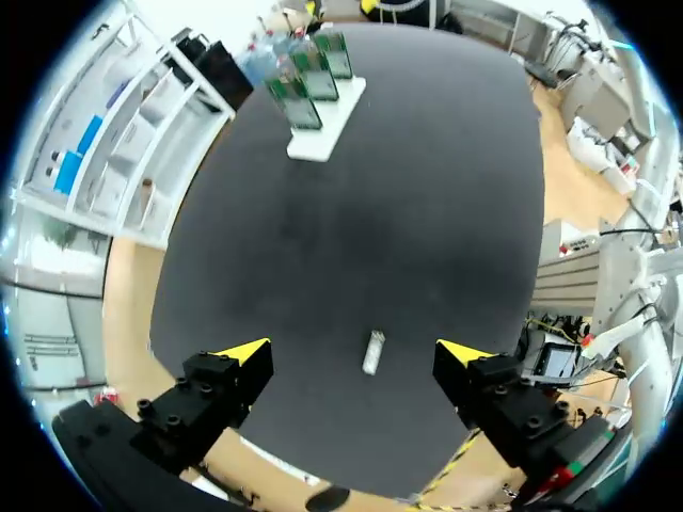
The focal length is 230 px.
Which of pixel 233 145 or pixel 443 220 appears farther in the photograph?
pixel 233 145

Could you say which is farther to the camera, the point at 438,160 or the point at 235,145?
the point at 235,145

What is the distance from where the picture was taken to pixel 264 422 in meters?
0.279

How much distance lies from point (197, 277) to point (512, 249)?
530mm

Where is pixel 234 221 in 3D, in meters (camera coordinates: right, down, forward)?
(-0.206, -0.069, 0.351)

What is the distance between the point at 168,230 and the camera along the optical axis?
1.150 meters

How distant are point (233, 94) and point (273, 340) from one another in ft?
6.353

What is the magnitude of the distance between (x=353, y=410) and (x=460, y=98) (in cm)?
58.5

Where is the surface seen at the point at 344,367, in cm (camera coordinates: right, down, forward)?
(-1.1, 14.5, 28.0)

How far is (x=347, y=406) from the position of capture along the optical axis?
268 millimetres

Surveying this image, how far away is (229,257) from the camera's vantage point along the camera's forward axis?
13.32 inches

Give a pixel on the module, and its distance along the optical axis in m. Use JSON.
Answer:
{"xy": [374, 351], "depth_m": 0.270}

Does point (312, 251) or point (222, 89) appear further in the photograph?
point (222, 89)

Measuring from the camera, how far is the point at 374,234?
1.008ft

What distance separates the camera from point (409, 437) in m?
0.244

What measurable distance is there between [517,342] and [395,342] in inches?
7.32

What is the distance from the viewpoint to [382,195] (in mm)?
315

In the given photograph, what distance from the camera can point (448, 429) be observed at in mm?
237
